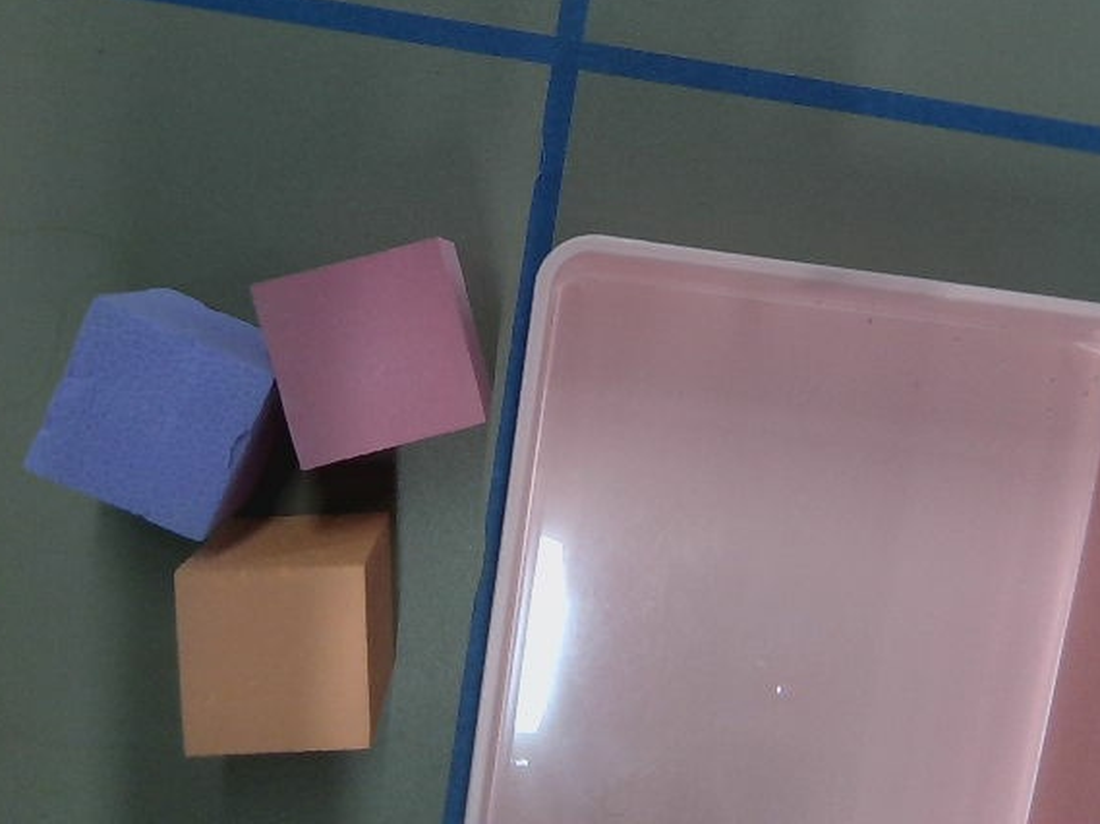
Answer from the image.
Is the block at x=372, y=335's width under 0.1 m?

yes

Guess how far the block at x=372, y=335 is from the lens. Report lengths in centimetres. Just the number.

27.7

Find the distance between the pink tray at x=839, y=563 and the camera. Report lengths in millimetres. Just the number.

353

